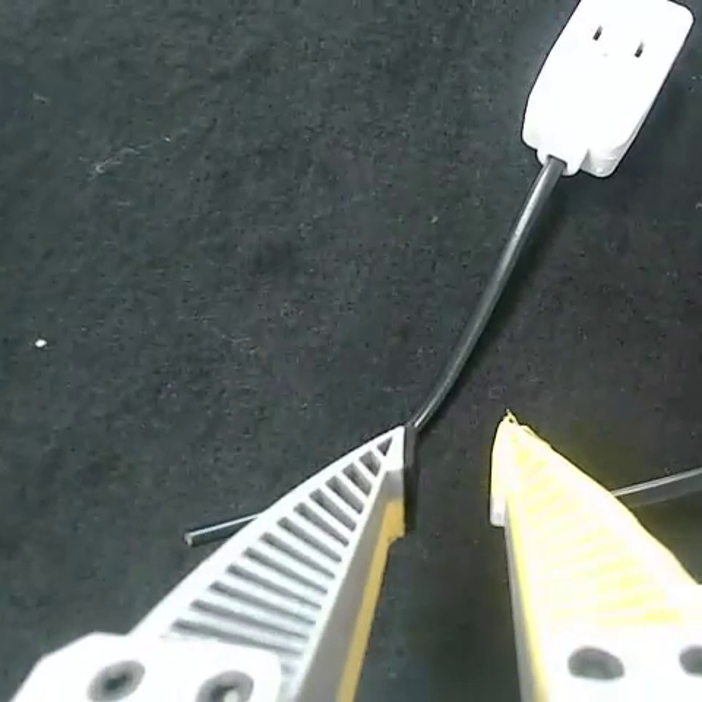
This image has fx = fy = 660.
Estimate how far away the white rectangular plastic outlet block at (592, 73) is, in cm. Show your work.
Physical size ~ 3.0 cm
Opposite edges: (550, 52), (651, 104)
Size in the image = sqrt((651 - 550)**2 + (104 - 52)**2) = 114 px
Depth = focal length * physical size / size in the image = 660 * 3.0 / 114 = 17.4 cm
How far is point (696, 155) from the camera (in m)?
0.187
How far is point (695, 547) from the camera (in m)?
0.154
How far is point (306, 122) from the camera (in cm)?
18.5
